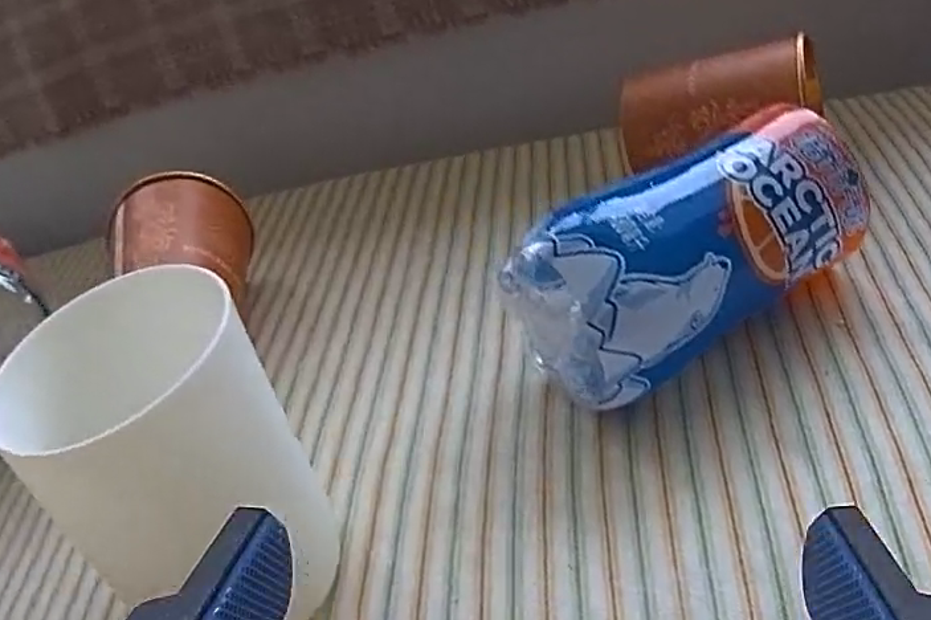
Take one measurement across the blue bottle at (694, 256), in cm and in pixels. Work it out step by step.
Physical size ~ 5.9 cm
Edge pixels: (636, 174), (742, 323)
Apparent size = sqrt((742 - 636)**2 + (323 - 174)**2) = 183 px
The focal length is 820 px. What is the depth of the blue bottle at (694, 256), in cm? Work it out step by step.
Depth = focal length * physical size / apparent size = 820 * 5.9 / 183 = 26.4 cm
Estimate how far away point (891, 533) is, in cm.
20.6
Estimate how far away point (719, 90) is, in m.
0.328
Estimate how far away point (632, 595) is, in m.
0.210
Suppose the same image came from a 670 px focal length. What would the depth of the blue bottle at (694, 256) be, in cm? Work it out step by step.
Depth = focal length * physical size / apparent size = 670 * 5.9 / 183 = 21.6 cm
